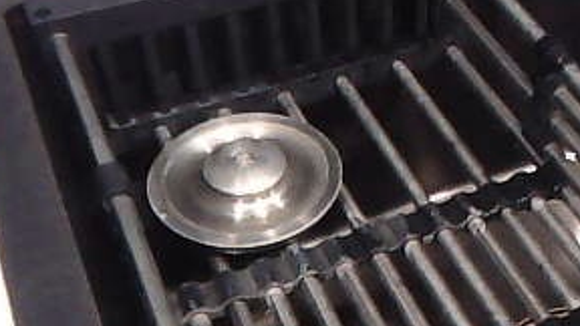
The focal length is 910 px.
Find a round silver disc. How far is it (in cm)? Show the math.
Pixel: (246, 180)
Opposite edges: (148, 181), (341, 181)
Apparent span = 341 - 148 = 193 px
True span: about 8.6 cm
Depth = focal length * true span / apparent span = 910 * 8.6 / 193 = 40.5 cm
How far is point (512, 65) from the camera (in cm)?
43.8
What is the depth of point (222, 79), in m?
0.455
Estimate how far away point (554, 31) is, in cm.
55.6
